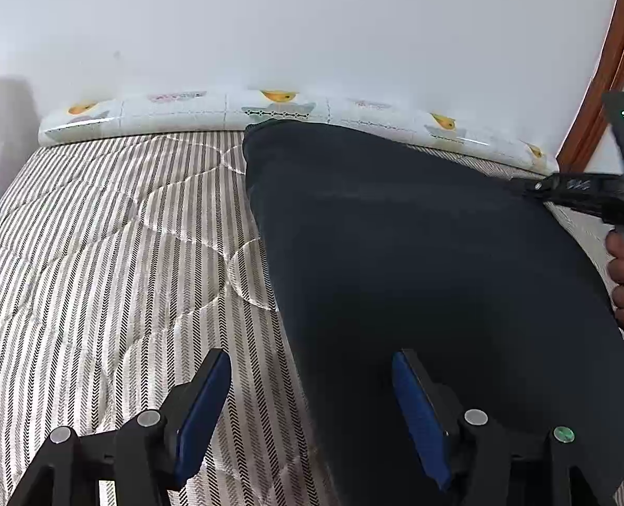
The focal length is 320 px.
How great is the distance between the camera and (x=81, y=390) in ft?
0.429

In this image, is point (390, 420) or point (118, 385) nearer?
point (390, 420)

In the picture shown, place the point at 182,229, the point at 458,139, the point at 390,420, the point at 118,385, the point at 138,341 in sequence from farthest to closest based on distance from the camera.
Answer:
1. the point at 458,139
2. the point at 182,229
3. the point at 138,341
4. the point at 118,385
5. the point at 390,420

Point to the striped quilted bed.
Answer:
(107, 249)

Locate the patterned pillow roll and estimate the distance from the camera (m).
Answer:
(223,110), 0.331 m

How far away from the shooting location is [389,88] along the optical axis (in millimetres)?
393

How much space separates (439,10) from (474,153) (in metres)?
0.227

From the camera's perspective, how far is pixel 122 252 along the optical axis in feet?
0.666

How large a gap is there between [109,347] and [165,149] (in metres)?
0.228

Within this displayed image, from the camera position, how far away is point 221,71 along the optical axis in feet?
1.081

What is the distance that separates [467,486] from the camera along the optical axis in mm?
48

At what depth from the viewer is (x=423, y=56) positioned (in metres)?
0.366

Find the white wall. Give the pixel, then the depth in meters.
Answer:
(291, 3), 0.289 meters

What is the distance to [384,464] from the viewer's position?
98 millimetres

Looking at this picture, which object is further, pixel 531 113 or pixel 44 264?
pixel 531 113

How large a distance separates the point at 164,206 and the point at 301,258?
0.145 m

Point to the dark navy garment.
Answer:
(421, 265)

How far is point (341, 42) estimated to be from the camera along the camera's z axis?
33.7cm

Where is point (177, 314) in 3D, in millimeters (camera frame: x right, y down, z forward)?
(-81, 36, 179)

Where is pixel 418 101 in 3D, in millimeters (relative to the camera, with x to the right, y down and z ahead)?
(153, -222, 414)

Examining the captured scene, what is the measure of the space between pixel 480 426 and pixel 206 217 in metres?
0.229
